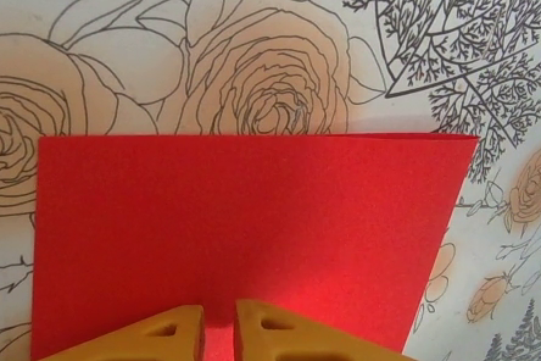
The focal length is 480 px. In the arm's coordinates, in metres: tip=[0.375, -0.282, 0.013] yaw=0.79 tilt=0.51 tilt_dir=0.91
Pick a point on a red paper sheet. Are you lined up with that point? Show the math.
Red paper sheet: pixel (318, 226)
Where the gripper would land: (216, 322)
Gap right in the image ≈ 0.023 m
Gap up in the image ≈ 0.015 m
Image right, in the arm's axes = (cos(yaw), sin(yaw)) = (cos(0.79), sin(0.79)) = (0.704, 0.710)
Image up, in the arm's axes = (-sin(yaw), cos(yaw)) = (-0.710, 0.704)
Move = gap right × image right + gap up × image up = 0.023 × (0.704, 0.710) + 0.015 × (-0.710, 0.704) = (0.006, 0.027) m
Goal = tip + move = (0.375, -0.282) + (0.006, 0.027) = (0.381, -0.255) m
Length of the move = √(0.006² + 0.027²) = 0.028 m
Lined up (within 0.02 m)? 0.028 ≥ 0.02, so no
